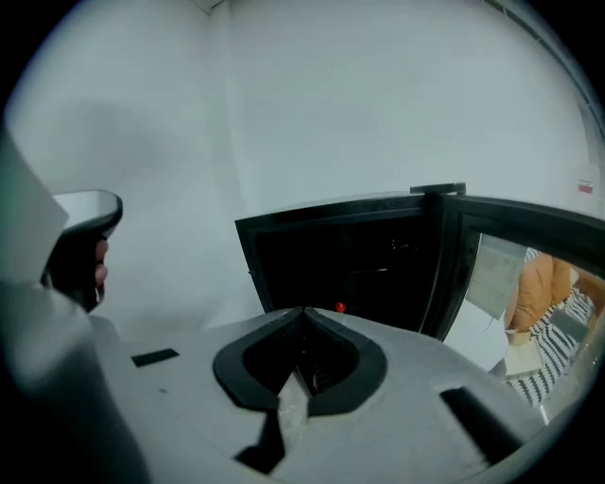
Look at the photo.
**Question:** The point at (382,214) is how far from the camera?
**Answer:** Somewhere near 208 mm.

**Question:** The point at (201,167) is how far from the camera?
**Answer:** Somewhere near 497 mm.

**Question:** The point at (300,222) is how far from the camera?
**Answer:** Somewhere near 247 mm.

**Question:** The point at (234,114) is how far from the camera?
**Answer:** Somewhere near 478 mm.

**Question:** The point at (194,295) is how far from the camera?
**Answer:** Somewhere near 439 mm.

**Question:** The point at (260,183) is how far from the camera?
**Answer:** Somewhere near 567 mm.

